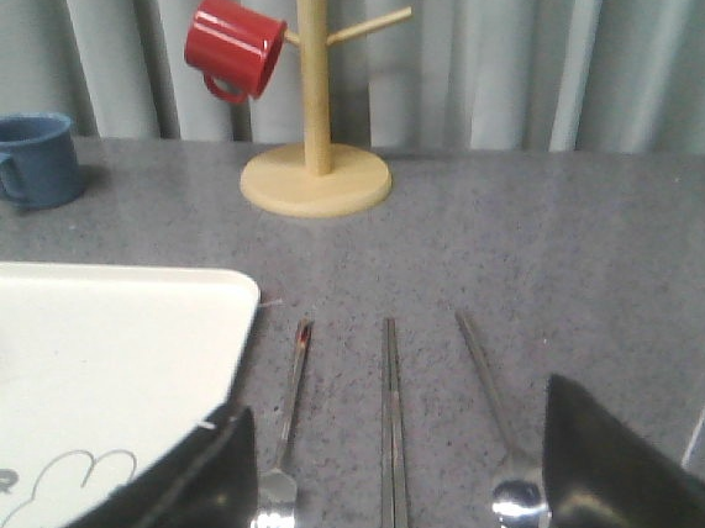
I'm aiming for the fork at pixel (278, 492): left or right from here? Left, that's it.
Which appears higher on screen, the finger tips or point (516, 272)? Point (516, 272) is higher in the image.
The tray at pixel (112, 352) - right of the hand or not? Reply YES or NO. NO
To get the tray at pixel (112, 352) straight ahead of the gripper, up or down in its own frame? You'd move down.
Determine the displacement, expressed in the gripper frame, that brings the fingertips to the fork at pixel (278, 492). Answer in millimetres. The gripper should go 61 millimetres left, 141 millimetres down and 153 millimetres forward.
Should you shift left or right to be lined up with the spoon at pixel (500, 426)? My answer: right.
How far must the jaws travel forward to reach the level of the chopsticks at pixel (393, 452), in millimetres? Looks like 185 millimetres.
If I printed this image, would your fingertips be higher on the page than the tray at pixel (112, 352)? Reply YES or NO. NO.
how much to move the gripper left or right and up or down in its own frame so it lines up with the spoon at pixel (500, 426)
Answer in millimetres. Shift 59 millimetres right and 136 millimetres down.
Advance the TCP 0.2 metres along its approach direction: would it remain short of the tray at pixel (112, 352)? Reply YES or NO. YES
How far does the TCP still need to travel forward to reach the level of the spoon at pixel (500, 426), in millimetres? 204 millimetres forward.
